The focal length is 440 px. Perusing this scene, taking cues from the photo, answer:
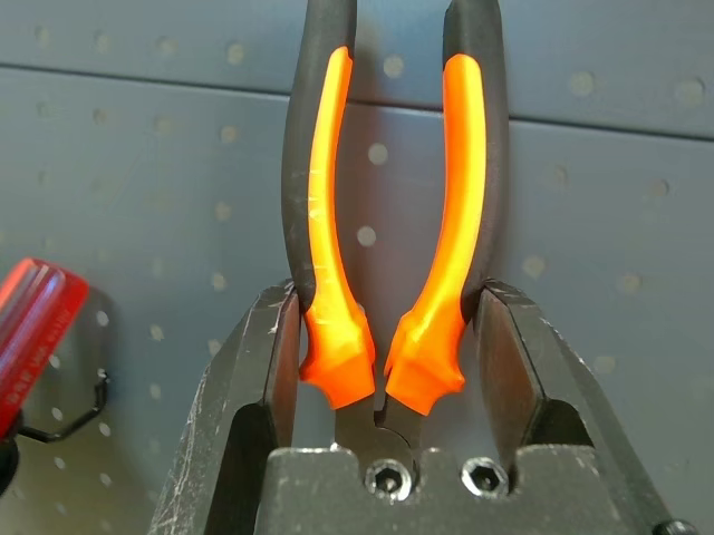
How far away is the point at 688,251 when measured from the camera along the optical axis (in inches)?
4.60

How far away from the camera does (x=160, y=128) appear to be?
154 millimetres

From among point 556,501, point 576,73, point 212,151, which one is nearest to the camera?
point 556,501

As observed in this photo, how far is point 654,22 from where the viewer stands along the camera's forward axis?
0.11 meters

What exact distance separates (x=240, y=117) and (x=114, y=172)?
55mm

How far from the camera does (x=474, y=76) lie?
11.9 centimetres

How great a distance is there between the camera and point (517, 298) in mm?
118

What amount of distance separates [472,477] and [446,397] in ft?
0.25

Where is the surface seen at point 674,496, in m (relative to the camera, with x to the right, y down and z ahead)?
(0.094, 0.067, 0.128)

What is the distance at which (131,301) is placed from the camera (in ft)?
0.56

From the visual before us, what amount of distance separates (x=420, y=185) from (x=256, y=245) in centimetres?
5.9

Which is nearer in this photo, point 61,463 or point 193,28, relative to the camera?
point 193,28

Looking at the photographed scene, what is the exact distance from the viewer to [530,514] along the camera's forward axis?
6.0cm

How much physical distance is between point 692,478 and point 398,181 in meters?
0.12

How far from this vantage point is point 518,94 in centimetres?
12.4

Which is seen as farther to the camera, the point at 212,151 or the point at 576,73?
the point at 212,151

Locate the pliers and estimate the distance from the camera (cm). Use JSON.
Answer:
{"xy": [337, 329], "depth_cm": 12.2}

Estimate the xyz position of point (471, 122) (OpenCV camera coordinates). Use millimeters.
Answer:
(33, -40, 121)
